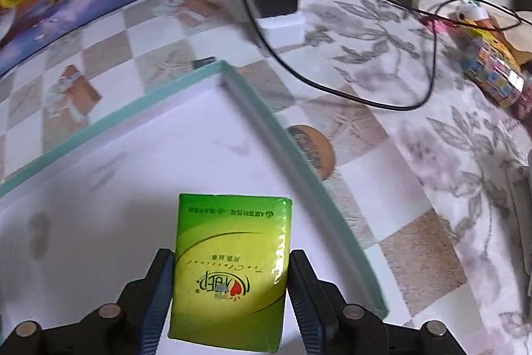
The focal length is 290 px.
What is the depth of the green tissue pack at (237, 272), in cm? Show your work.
Physical size ≈ 4.5 cm
Edges: (174, 267), (287, 276)
Size in pixels = √((287 − 174)² + (276 − 267)²) = 113 px
Distance from the camera = focal length × physical size ÷ size in pixels = 290 × 4.5 ÷ 113 = 11.5 cm
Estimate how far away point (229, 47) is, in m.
0.281
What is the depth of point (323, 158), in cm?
22.3
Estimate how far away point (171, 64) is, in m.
0.278
